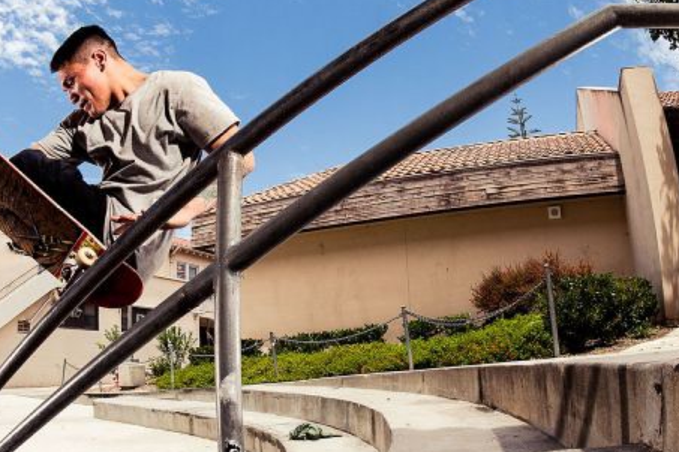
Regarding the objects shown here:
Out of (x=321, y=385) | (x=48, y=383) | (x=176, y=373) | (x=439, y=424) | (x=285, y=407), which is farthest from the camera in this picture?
(x=48, y=383)

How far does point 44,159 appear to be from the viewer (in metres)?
3.39

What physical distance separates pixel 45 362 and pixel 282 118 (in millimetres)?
22759

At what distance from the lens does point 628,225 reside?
11624mm

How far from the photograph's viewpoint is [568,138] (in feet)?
47.3

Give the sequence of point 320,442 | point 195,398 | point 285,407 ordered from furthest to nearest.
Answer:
point 195,398 → point 285,407 → point 320,442

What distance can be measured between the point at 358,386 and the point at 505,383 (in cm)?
416

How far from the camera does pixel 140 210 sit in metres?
3.26

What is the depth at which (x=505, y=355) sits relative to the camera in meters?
7.76

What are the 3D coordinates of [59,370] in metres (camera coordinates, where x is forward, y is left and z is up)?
(21.70, 9.49, -4.96)

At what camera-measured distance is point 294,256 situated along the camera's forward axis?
1399cm

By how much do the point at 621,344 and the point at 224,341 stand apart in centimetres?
839

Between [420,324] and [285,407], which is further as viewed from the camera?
[420,324]

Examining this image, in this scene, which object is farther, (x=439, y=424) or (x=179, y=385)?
(x=179, y=385)

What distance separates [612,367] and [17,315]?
73.6 ft

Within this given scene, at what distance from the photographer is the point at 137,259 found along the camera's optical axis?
233 centimetres

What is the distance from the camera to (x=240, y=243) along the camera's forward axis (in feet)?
3.96

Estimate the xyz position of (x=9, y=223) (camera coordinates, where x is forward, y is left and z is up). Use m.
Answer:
(3.34, 1.67, 0.00)

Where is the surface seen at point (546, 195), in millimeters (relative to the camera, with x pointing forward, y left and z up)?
(11495, -3847, 562)

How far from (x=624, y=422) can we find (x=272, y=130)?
4.64 feet

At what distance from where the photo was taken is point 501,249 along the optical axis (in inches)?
485

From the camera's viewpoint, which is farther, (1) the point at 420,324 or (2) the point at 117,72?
(1) the point at 420,324

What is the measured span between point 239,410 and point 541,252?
1158 centimetres
